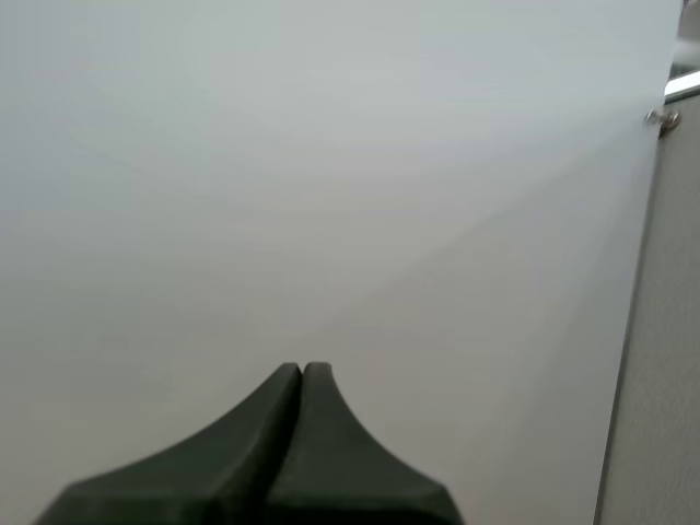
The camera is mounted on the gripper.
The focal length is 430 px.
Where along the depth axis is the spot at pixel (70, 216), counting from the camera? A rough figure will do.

Approximately 451 mm.

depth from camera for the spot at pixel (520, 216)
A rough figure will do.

Estimated at 500 mm.

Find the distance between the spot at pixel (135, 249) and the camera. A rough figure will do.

Approximately 463 mm.

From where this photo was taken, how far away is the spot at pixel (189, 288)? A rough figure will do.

Maybe 474 mm.

